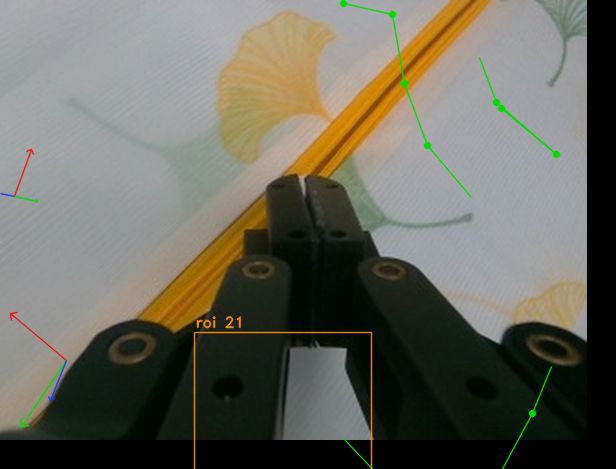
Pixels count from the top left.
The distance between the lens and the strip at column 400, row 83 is 0.138 m.
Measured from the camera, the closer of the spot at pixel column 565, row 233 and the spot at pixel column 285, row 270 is the spot at pixel column 285, row 270.
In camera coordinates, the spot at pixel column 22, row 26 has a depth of 0.105 m.
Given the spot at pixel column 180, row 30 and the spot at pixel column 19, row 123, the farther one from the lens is the spot at pixel column 180, row 30.
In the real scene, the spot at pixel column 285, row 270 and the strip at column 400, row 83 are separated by 0.100 m, point to point.
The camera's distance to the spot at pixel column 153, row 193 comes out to 0.102 m.
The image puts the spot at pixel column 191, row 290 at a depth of 0.099 m.
